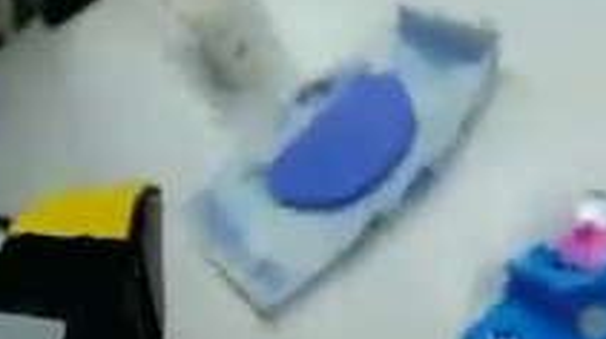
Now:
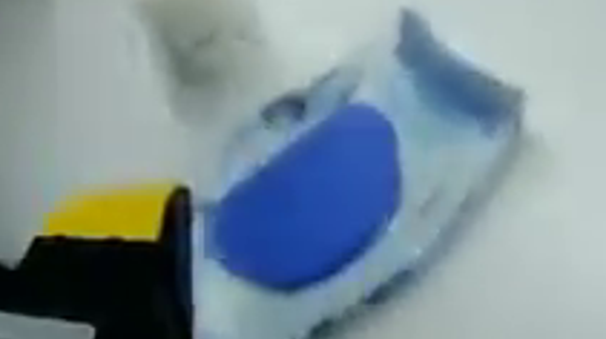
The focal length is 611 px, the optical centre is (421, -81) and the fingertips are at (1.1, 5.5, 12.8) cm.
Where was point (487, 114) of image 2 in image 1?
[473, 57]
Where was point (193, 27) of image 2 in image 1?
[232, 39]
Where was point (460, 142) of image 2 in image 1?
[456, 80]
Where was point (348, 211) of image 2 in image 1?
[376, 145]
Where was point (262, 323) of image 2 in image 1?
[323, 236]
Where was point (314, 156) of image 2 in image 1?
[344, 114]
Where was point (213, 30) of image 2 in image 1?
[248, 41]
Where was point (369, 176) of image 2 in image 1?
[389, 119]
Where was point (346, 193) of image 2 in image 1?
[372, 134]
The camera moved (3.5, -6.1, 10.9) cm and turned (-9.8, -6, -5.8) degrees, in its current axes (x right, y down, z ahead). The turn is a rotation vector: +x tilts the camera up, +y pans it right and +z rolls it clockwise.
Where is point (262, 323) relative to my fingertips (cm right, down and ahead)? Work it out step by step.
Match in image 1: (323, 236)
Lens distortion: too large to triangulate
Estimated depth ≈ 21.6 cm
Right of the camera ≈ -6.9 cm
Down from the camera ≈ 17.5 cm
From the fingertips = (right, down, depth) - fingertips = (-6.9, 17.5, 21.6) - (1.1, 5.5, 12.8) = (-8.0, 12.0, 8.8) cm
Between the fingers? no
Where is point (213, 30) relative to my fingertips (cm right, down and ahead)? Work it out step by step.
Match in image 1: (248, 41)
Lens distortion: large, but it mostly cancels out here
With the camera's turn undone = (248, 41) rotated by (9.8, 6, 5.8) degrees = (312, -81)
Disparity in y = -81 - 30 = -111 px
Pixels from centre = -81 - (-81) = 0 px
Depth = (focal length * move down - pixels from centre * move ahead) / disparity = (611 * (-6.1) - 0 * 10.9) / (-111) = (-3727.1 - 0) / (-111) = -3727.1 / (-111) = 33.6 cm
Right of the camera ≈ -12.1 cm
Down from the camera ≈ 6.4 cm
From the fingertips = (right, down, depth) - fingertips = (-12.1, 6.4, 33.6) - (1.1, 5.5, 12.8) = (-13.2, 0.9, 20.8) cm
Between the fingers? no
